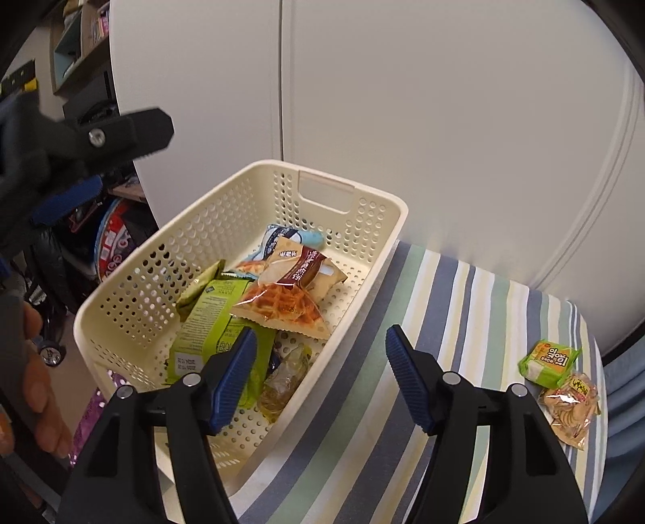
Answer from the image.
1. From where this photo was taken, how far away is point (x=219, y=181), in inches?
About 16 inches
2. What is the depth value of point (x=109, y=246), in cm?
About 71 centimeters
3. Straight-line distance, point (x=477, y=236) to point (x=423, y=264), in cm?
About 9 centimeters
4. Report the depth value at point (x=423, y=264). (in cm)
About 32 centimeters
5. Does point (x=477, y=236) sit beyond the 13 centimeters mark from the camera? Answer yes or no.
Yes
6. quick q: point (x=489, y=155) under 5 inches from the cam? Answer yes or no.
No
